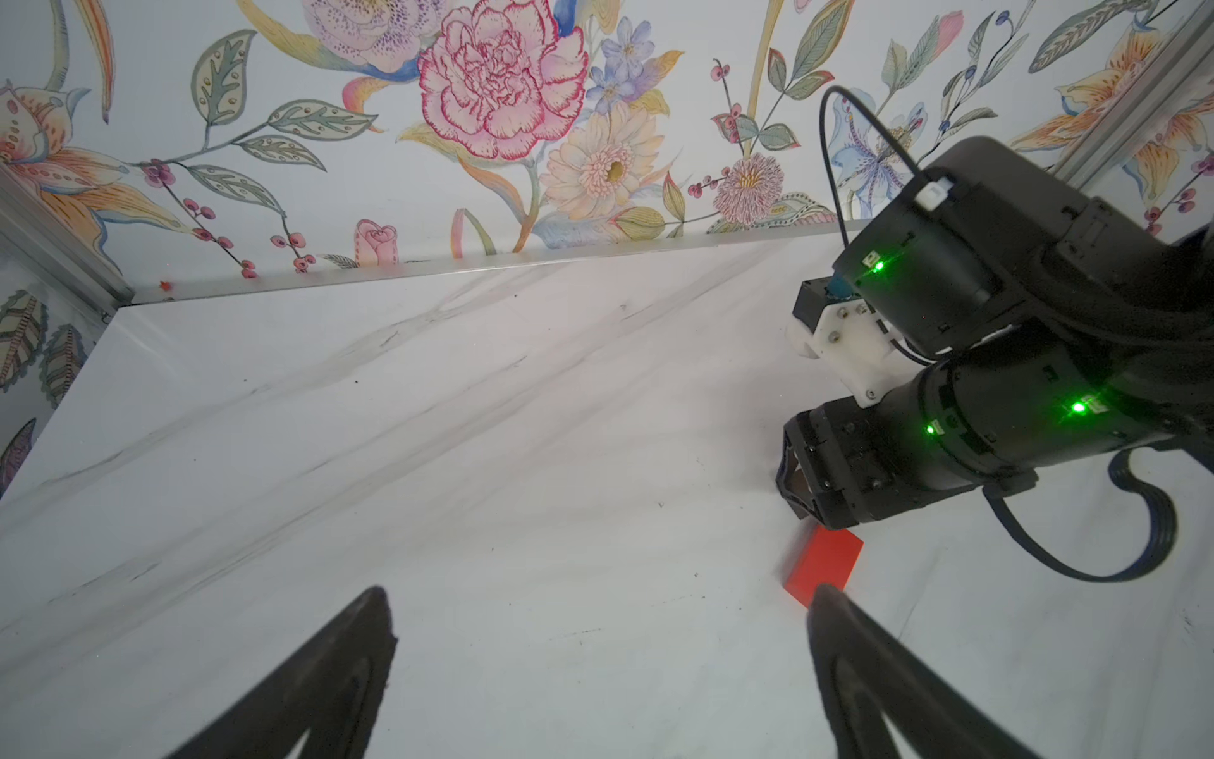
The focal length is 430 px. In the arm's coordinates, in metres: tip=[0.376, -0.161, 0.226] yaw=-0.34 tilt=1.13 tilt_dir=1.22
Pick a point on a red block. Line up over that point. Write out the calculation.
Red block: at (824, 558)
Where the gripper would land: (585, 686)
Gap right in the picture ≈ 0.168 m
Gap up in the picture ≈ 0.068 m
Picture right, in the arm's axes = (cos(yaw), sin(yaw)) = (cos(-0.34), sin(-0.34)) = (0.943, -0.333)
Picture up, in the arm's axes = (-sin(yaw), cos(yaw)) = (0.333, 0.943)
Move = gap right × picture right + gap up × picture up = 0.168 × (0.943, -0.333) + 0.068 × (0.333, 0.943) = (0.181, 0.008) m
New position = tip + move = (0.376, -0.161) + (0.181, 0.008) = (0.557, -0.153) m
Length of the move = √(0.181² + 0.008²) = 0.181 m
Already lined up (within 0.02 m)? 0.181 ≥ 0.02, so no
